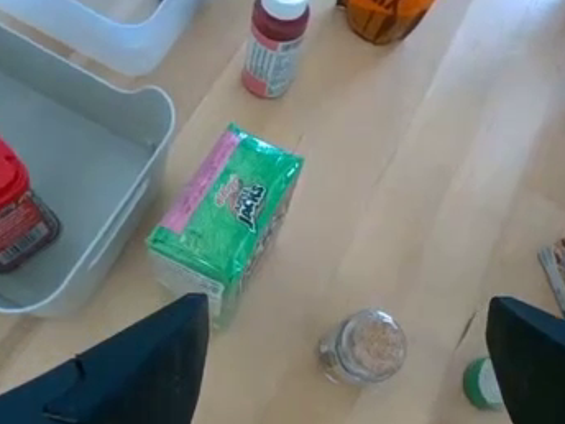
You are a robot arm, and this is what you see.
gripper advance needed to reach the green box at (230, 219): 115mm
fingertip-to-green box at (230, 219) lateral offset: left 39mm
